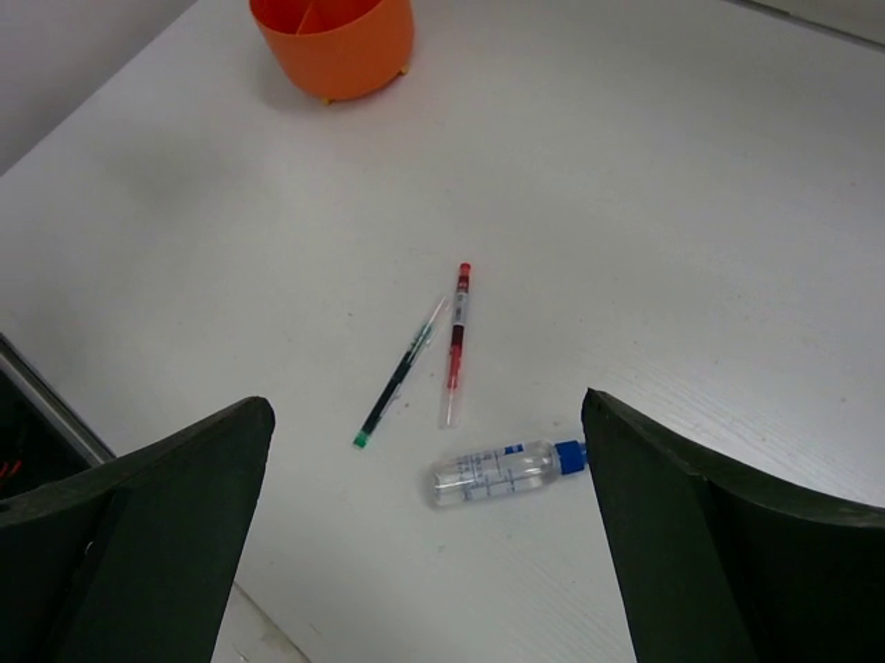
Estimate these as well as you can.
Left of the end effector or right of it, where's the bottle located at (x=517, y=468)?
right
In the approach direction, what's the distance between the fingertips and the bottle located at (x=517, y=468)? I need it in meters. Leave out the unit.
0.089
